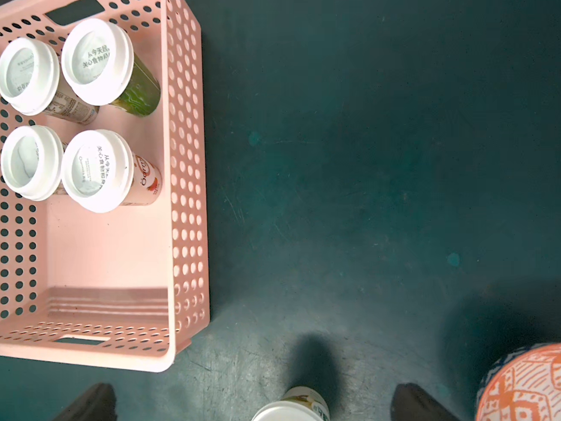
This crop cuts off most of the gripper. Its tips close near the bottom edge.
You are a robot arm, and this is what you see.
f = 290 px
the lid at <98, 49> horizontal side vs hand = left
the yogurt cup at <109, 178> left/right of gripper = left
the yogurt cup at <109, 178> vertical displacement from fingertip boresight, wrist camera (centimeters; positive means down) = -1.6
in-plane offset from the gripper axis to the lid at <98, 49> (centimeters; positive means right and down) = -15.0, -11.6
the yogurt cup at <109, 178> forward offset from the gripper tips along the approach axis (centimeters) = 19.3
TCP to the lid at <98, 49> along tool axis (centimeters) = 26.6
